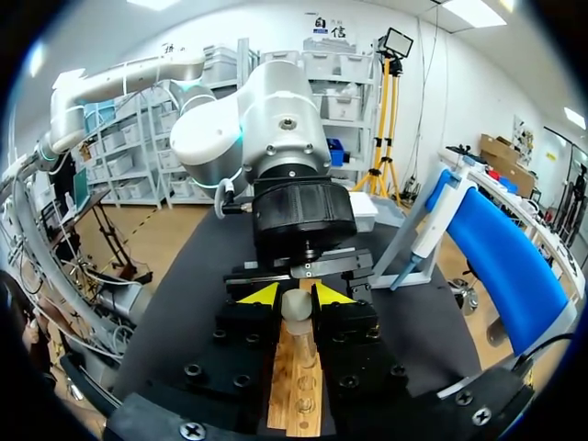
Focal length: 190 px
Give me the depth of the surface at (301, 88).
~20.0 centimetres
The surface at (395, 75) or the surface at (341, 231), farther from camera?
the surface at (395, 75)
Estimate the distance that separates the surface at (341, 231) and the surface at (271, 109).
~14.5 centimetres
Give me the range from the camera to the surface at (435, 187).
~23.6 centimetres
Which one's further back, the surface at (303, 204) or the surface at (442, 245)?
the surface at (442, 245)
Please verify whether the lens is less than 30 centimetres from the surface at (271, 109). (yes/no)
yes
